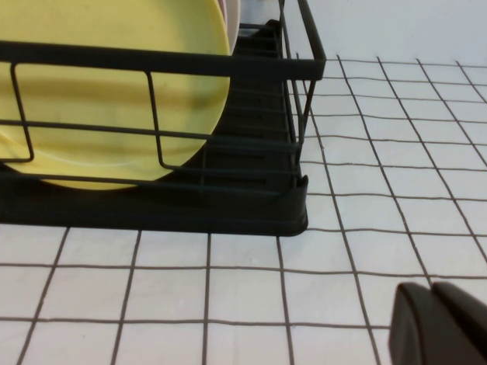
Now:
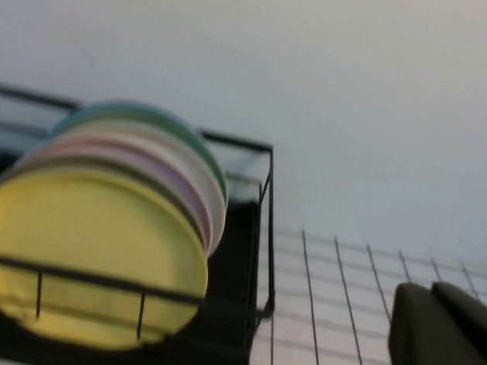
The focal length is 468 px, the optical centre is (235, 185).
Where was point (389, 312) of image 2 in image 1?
[459, 120]
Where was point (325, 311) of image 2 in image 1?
[381, 128]
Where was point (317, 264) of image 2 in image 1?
[361, 86]
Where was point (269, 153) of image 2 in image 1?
out of view
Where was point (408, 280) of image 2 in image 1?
[473, 87]
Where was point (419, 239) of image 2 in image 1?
[480, 40]
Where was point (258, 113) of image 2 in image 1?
out of view
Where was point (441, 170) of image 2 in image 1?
out of view
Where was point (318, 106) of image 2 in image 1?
out of view
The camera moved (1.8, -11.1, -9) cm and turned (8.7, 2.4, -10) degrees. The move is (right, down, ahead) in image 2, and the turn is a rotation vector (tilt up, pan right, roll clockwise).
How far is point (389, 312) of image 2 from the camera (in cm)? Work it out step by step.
Match in image 1: (459, 120)
Lens distortion: small
Without the rotation = (459, 120) rotated by (-8.7, -2.4, 10) degrees = (436, 229)
Shift in y = 229 − 312 = -83 px
Pixels from centre = 229 − 185 = 44 px
Depth = (focal length × move down − pixels from centre × move ahead) ÷ shift = (468 × (-11.1) − 44 × (-9)) ÷ (-83) = (-5194.8 − (-396)) ÷ (-83) = -4798.8 ÷ (-83) = 57.8 cm
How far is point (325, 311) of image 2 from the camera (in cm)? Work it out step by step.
Match in image 1: (381, 128)
Lens distortion: small
Without the rotation = (381, 128) rotated by (-8.7, -2.4, 10) degrees = (361, 223)
Shift in y = 223 − 311 = -88 px
Pixels from centre = 223 − 185 = 38 px
Depth = (focal length × move down − pixels from centre × move ahead) ÷ shift = (468 × (-11.1) − 38 × (-9)) ÷ (-88) = (-5194.8 − (-342)) ÷ (-88) = -4852.8 ÷ (-88) = 55.1 cm
